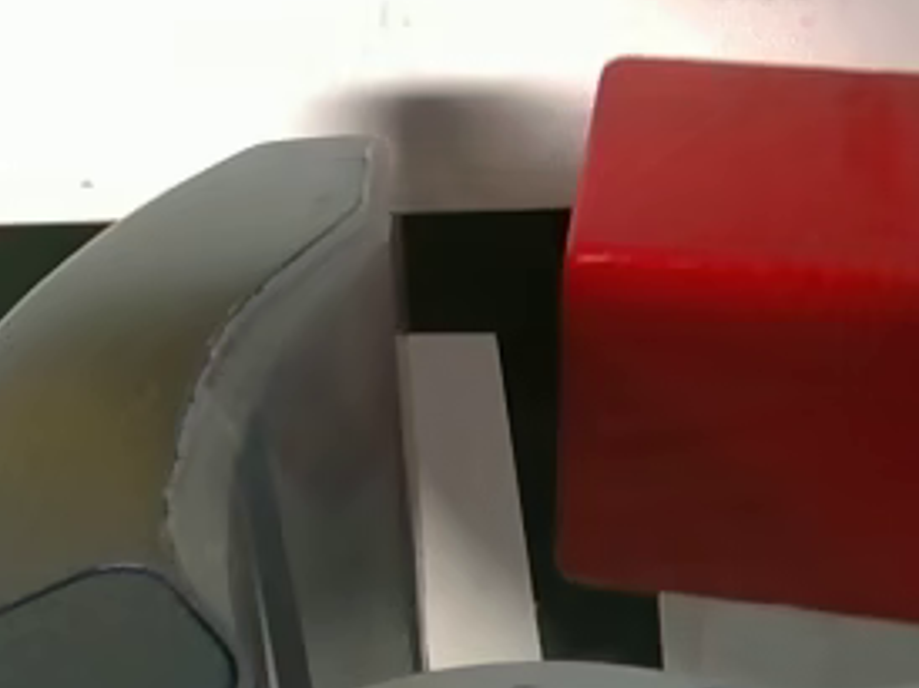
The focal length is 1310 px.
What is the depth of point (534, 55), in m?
0.15
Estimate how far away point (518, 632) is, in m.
0.20
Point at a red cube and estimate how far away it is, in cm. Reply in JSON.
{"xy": [809, 283], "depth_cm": 10.6}
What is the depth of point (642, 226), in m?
0.11
